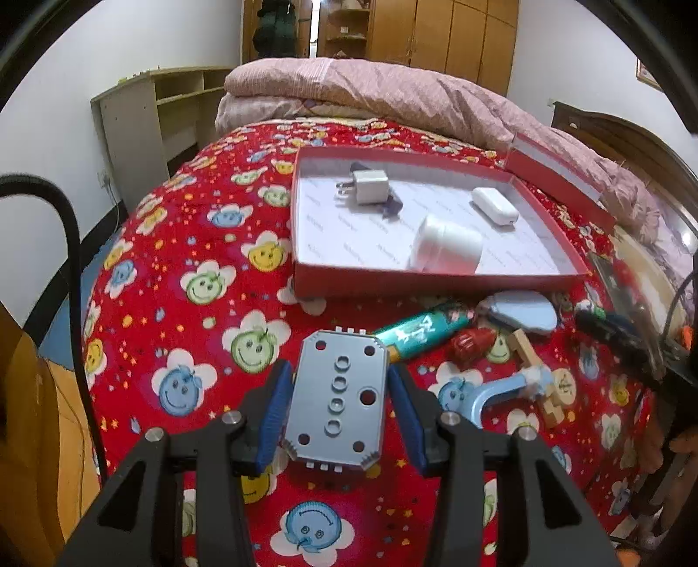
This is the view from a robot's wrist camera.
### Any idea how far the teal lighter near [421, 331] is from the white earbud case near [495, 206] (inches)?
Just about 7 in.

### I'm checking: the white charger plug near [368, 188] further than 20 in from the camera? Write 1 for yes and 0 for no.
0

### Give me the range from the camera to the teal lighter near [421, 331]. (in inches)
Maybe 6 in.

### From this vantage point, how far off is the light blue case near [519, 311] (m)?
It's 0.16 m away.

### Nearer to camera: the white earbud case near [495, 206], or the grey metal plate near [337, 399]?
The grey metal plate is in front.

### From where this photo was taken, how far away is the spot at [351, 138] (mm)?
The spot at [351, 138] sits about 405 mm away.

